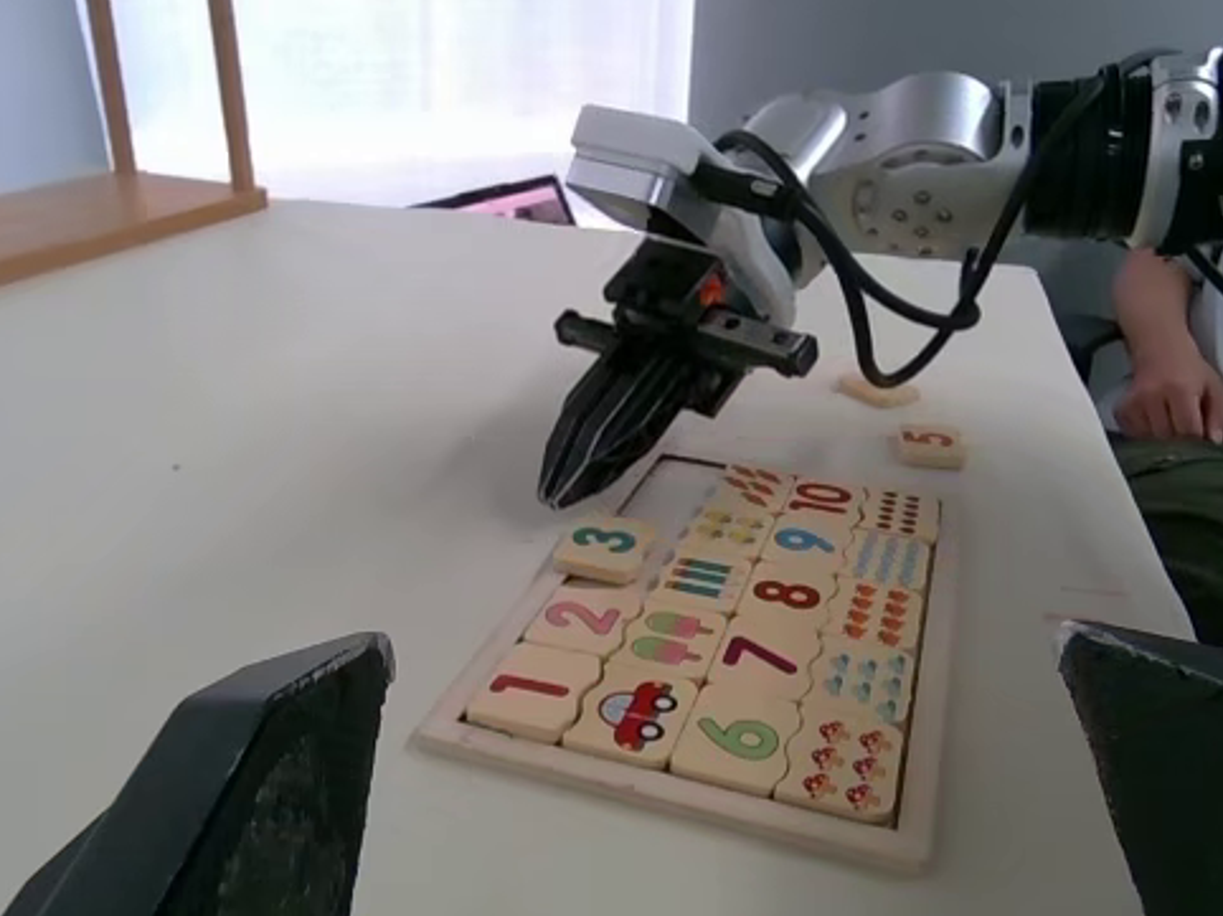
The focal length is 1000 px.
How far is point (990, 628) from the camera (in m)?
0.317
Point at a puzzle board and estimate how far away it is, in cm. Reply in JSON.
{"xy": [754, 686], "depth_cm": 27.9}
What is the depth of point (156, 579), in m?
0.322
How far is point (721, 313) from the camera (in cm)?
36.9
